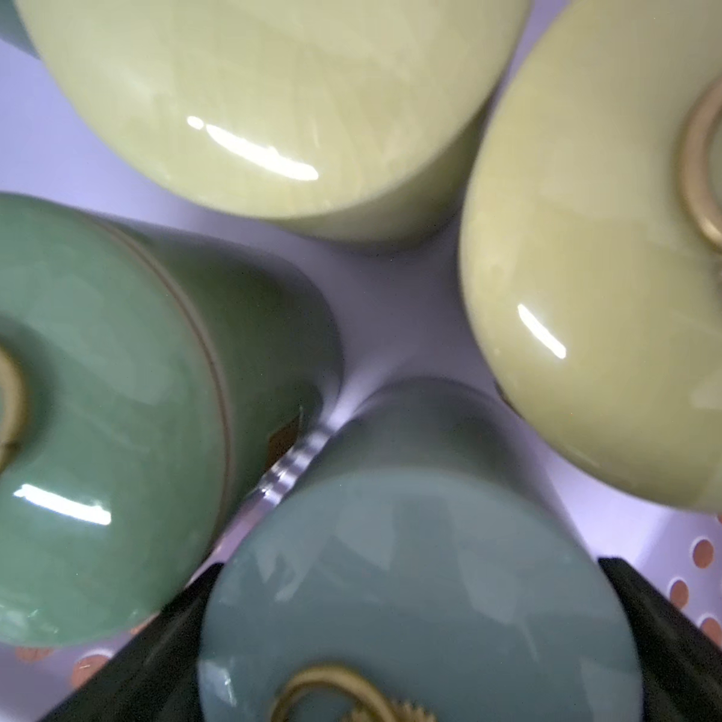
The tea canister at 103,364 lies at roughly 0.066 m from the camera.
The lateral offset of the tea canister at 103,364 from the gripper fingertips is 0.052 m left.
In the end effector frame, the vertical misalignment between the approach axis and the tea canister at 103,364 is 0.057 m up.
